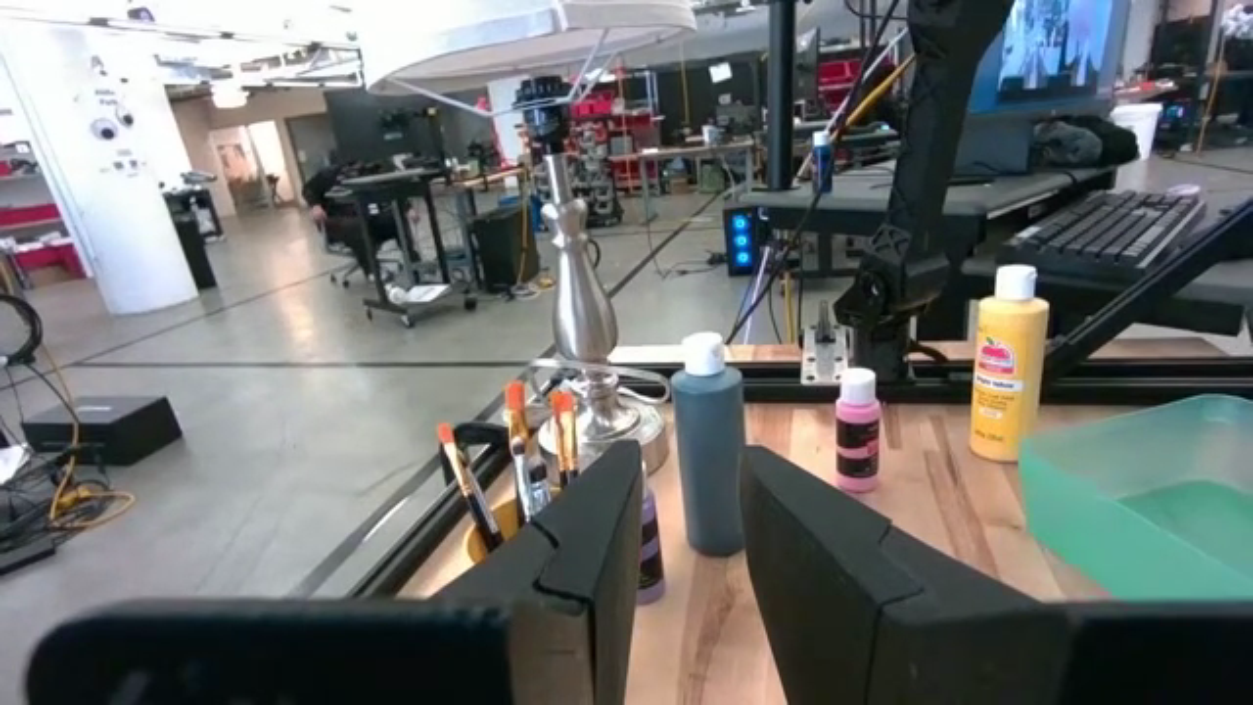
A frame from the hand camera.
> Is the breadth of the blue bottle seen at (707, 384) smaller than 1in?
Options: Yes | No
No
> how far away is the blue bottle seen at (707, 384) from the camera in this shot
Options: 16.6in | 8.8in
16.6in
